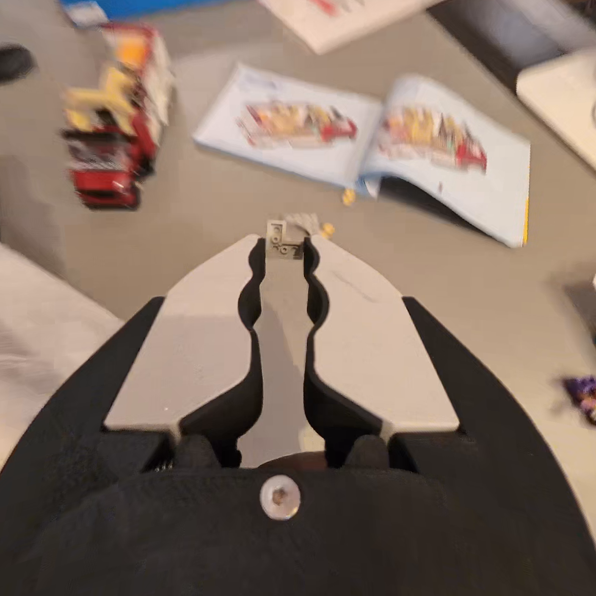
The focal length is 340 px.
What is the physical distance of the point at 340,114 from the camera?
363 mm

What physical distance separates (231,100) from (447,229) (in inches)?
10.76

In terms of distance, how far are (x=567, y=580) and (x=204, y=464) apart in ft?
0.173

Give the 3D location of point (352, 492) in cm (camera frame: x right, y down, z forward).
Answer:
(0.8, 2.8, 5.4)

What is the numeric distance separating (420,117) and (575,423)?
0.285m

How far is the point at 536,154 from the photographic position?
36.2 cm

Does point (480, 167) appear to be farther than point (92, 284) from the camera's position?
Yes

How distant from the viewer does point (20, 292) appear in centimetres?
24.3

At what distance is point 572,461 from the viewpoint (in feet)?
0.874

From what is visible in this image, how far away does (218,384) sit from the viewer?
73 mm

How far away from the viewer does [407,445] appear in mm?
64

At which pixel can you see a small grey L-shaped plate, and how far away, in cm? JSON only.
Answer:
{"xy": [282, 244], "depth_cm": 13.6}

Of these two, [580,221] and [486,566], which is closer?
[486,566]

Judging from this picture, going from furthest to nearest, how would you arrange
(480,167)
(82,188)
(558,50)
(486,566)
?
1. (558,50)
2. (480,167)
3. (82,188)
4. (486,566)

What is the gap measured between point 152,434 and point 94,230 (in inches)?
11.97

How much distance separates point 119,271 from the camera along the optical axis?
294 mm

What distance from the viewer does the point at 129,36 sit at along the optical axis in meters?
0.314

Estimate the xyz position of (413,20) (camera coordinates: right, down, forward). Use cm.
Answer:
(15.6, -37.9, 43.0)
